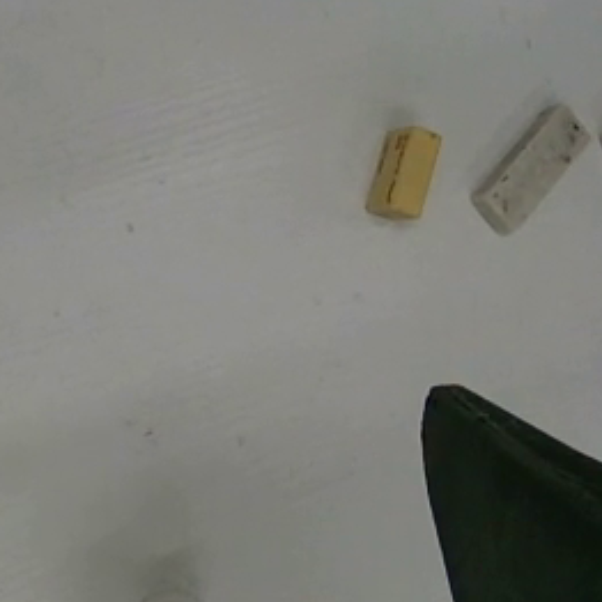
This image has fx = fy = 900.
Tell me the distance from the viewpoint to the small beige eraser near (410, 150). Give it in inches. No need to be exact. 13 inches
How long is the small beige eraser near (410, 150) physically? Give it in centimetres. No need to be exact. 3 centimetres
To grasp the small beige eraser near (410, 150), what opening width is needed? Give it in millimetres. 20 millimetres
